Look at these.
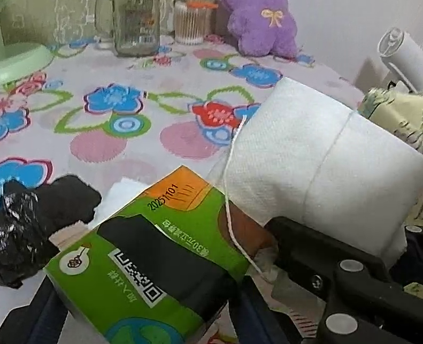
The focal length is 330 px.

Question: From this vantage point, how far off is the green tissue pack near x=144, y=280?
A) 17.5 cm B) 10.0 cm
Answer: B)

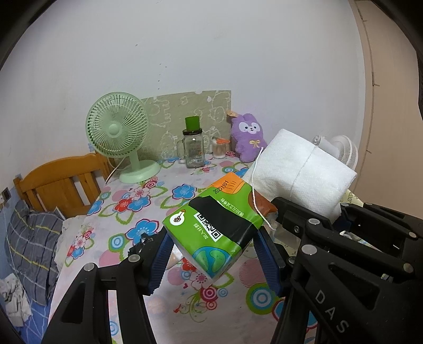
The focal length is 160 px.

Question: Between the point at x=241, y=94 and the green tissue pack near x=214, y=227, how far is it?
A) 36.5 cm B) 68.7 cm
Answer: B)

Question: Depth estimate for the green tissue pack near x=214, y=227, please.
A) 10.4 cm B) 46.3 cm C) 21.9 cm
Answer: A)

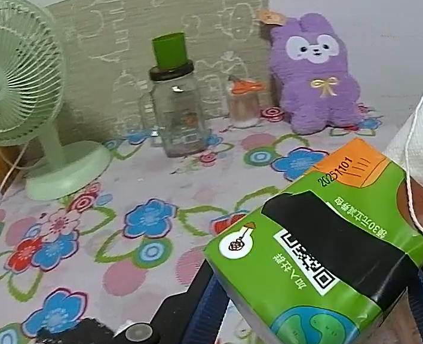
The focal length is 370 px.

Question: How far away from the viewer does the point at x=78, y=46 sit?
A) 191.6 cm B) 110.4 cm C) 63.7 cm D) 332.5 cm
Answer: C)

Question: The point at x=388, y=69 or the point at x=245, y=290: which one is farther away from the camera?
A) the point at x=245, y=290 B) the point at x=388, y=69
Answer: B)

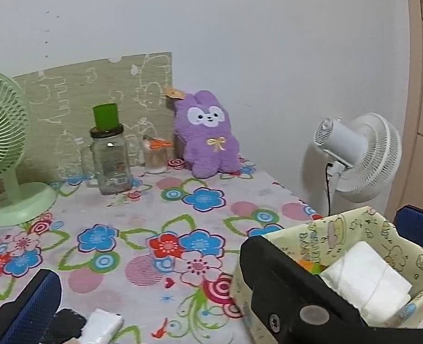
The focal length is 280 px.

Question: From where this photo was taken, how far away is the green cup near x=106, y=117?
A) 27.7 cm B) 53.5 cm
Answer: B)

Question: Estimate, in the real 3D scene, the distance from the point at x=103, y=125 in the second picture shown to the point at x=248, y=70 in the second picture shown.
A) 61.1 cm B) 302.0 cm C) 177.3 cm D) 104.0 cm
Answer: A)

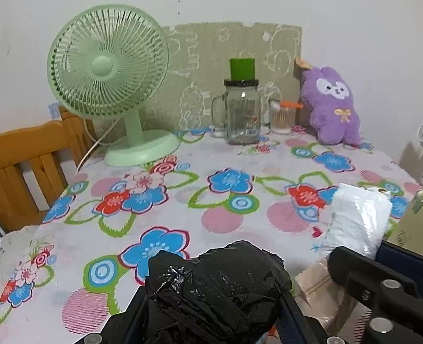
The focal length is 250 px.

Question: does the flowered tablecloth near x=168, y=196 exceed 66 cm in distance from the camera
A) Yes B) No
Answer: B)

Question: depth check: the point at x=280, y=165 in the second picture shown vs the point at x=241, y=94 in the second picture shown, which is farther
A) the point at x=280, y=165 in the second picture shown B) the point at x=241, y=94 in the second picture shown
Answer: B)

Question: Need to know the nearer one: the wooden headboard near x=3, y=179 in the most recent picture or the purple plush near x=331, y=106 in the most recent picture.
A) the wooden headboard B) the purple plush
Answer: B)

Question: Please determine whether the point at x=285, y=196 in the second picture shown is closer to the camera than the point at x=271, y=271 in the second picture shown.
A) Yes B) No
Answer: B)

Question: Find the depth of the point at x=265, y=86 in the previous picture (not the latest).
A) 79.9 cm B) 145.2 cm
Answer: A)

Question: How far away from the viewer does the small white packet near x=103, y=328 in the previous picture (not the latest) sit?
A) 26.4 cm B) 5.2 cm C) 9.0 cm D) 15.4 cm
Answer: A)

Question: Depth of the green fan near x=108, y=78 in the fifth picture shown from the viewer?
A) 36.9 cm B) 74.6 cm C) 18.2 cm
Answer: A)

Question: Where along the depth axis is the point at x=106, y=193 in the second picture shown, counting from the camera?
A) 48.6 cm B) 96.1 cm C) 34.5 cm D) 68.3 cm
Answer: A)

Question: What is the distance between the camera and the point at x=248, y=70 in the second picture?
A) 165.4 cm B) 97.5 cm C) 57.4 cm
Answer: C)

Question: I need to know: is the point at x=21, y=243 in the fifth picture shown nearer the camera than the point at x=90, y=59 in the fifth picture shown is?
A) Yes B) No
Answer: B)

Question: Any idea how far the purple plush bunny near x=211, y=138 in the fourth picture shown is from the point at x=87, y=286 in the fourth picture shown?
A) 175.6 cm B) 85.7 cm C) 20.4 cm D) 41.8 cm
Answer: D)

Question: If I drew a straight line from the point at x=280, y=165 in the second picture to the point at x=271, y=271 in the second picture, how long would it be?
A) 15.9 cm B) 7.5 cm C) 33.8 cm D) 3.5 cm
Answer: B)

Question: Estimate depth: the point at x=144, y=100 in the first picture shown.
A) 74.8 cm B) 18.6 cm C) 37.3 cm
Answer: C)

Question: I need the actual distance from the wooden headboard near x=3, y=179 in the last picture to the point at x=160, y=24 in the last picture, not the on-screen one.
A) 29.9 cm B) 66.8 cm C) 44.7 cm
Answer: B)

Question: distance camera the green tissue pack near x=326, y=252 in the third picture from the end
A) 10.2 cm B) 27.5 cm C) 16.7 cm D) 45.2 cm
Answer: A)

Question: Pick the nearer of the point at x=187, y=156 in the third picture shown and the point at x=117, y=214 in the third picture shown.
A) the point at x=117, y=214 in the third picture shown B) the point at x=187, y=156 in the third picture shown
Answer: A)

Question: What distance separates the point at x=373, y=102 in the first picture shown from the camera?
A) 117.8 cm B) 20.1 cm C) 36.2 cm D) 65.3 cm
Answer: B)

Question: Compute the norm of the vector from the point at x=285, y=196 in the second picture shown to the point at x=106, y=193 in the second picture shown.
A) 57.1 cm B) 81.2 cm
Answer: A)

